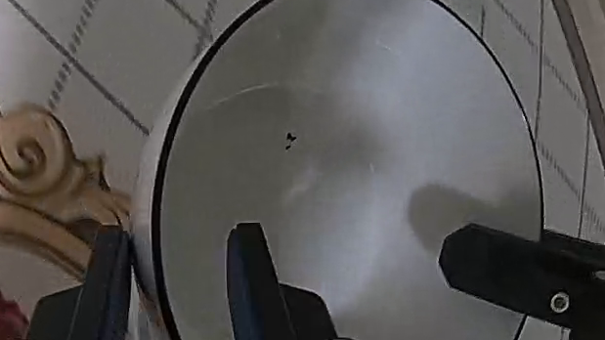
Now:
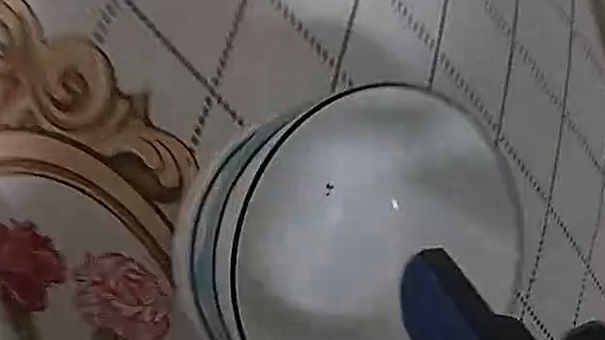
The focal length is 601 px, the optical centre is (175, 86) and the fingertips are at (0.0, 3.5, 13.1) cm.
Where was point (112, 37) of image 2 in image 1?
[66, 104]
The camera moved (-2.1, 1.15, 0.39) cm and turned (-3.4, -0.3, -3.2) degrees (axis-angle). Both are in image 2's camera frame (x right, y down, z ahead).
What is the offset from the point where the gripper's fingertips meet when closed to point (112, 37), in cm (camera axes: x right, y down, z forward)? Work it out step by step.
Match in image 1: (66, 104)
Lens distortion: small
Corrected for the turn = (66, 104) rotated by (3.4, 0.3, 3.2) degrees = (69, 62)
Disparity in x = 69 - 112 = -43 px
Pixels from centre = 69 - 175 = -106 px
Depth = (focal length * move right - pixels from centre * move ahead) / disparity = (601 * (-2.1) - (-106) * 0.39) / (-43) = (-1262.1 - (-41.34)) / (-43) = -1220.76 / (-43) = 28.4 cm
Right of the camera = (x - centre x) * depth / focal length = (112 - 175) * 28.4 / 601 = -3.0 cm
Down from the camera = (y - centre y) * depth / focal length = (37 - 86) * 28.4 / 601 = -2.3 cm
From the fingertips = (right, down, depth) - fingertips = (-3.0, -2.3, 28.4) - (0.0, 3.5, 13.1) = (-3.0, -5.8, 15.3) cm
Between the fingers? no
